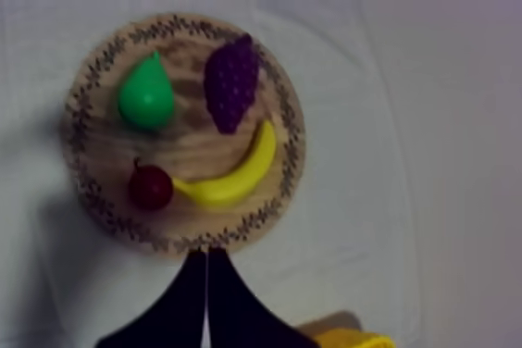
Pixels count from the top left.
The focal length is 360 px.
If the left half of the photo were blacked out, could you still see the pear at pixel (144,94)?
no
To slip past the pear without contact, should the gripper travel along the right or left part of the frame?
right
